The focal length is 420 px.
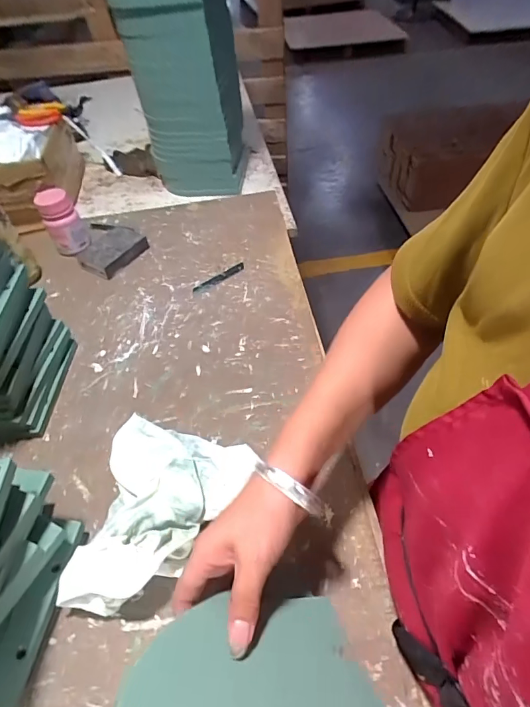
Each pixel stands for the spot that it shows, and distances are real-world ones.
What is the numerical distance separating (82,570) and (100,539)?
0.091ft

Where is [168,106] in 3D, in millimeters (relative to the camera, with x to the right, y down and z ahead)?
(-177, -452, 764)

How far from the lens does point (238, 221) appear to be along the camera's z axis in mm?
769

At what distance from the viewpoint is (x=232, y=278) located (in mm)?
669

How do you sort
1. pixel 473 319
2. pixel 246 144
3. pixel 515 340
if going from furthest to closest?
pixel 246 144
pixel 473 319
pixel 515 340

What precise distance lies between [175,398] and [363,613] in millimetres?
306

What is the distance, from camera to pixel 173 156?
820 mm

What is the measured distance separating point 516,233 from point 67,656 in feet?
1.493

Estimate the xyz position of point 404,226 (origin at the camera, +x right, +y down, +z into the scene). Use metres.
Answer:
(0.767, -0.698, 2.292)

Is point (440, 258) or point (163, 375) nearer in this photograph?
point (440, 258)

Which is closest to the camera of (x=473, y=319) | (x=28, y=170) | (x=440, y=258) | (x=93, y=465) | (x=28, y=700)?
(x=473, y=319)

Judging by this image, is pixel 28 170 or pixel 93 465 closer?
pixel 93 465

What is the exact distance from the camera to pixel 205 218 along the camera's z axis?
30.64 inches

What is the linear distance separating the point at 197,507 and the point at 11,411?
0.243 m

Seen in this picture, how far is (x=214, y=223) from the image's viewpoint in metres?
0.764

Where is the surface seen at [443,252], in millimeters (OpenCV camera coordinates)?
(121, -69, 283)

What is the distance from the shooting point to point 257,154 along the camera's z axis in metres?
0.963

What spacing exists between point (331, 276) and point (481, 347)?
1.704 metres

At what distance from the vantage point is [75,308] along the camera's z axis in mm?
658

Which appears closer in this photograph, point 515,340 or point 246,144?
point 515,340

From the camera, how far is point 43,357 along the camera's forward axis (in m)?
0.531

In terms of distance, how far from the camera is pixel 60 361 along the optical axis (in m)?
0.560

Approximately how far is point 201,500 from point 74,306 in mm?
413
